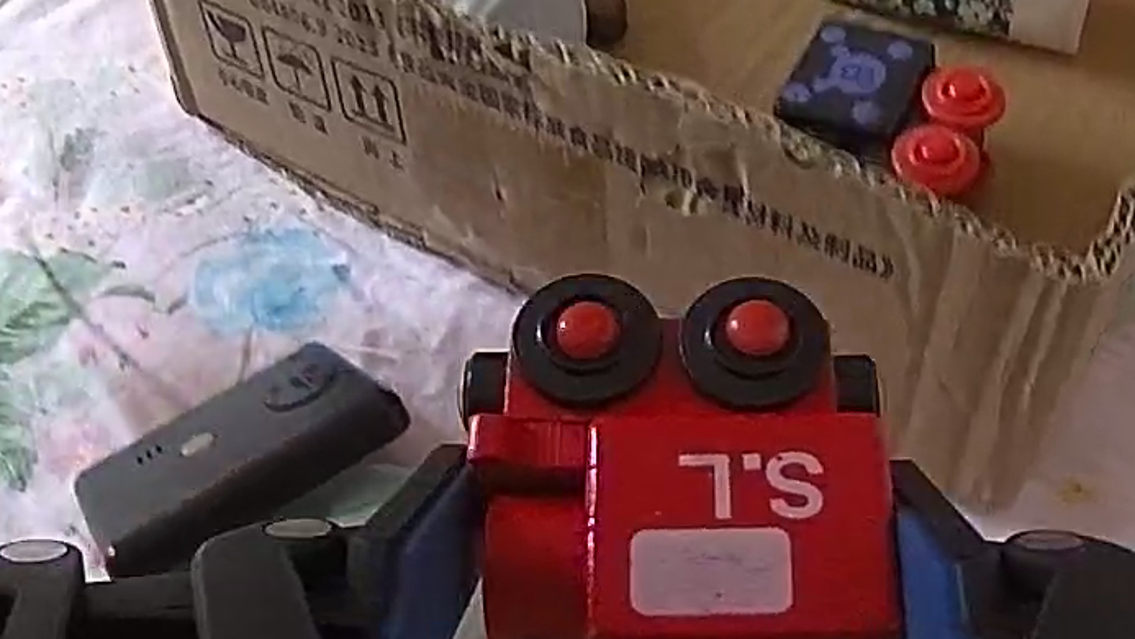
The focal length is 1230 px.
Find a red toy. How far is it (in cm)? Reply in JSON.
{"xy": [687, 482], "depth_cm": 12.1}
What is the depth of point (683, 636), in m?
0.110
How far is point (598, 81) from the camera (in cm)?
22.8
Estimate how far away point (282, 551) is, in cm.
9.2
